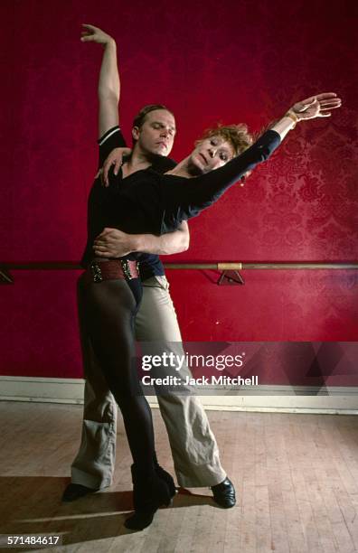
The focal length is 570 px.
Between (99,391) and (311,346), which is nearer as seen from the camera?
(99,391)

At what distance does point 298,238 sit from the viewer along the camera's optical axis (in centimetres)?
321

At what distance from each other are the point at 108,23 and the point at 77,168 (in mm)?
865

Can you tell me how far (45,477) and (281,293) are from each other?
5.46ft

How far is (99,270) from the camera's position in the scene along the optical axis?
1752 mm

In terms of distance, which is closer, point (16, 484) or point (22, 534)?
point (22, 534)

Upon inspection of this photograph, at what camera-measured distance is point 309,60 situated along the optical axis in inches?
124

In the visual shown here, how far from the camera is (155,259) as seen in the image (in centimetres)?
213

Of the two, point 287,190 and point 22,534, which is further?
point 287,190

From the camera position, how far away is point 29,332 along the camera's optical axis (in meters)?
3.46

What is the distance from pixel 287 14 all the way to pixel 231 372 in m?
2.05

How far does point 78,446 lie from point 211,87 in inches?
81.8

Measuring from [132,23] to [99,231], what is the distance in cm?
199

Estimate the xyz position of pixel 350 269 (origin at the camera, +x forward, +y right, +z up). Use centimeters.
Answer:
(318, 96, 4)

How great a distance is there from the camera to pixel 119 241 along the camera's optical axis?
1.72m

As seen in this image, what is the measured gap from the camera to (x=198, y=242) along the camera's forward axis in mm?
3273

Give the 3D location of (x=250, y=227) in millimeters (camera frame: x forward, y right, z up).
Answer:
(3238, 410, 281)

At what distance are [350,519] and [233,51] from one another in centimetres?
250

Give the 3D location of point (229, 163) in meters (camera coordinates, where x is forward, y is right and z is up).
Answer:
(1.67, 0.15, 0.33)

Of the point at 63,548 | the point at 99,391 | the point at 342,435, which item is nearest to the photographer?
the point at 63,548

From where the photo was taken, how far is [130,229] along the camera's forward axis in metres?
1.78

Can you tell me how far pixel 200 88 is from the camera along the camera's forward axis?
3.25 metres

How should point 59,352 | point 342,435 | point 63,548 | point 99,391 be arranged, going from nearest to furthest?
1. point 63,548
2. point 99,391
3. point 342,435
4. point 59,352
